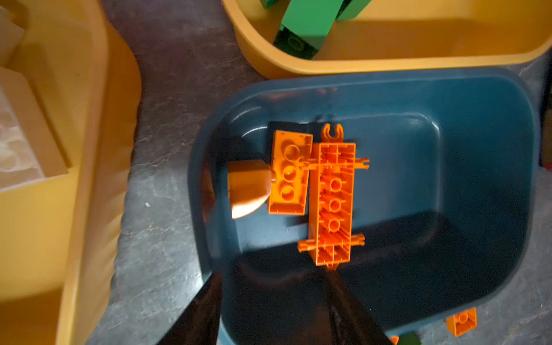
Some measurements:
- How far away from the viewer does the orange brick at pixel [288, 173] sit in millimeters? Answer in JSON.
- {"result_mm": 161}
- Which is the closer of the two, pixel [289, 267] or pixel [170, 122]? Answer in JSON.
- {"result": "pixel [170, 122]"}
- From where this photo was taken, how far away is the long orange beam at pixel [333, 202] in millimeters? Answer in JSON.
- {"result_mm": 166}
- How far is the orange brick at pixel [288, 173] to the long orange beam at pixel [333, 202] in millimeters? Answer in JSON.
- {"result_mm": 46}
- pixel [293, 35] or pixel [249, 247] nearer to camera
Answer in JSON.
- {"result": "pixel [293, 35]"}
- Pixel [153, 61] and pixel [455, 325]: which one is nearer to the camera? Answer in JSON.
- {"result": "pixel [153, 61]"}
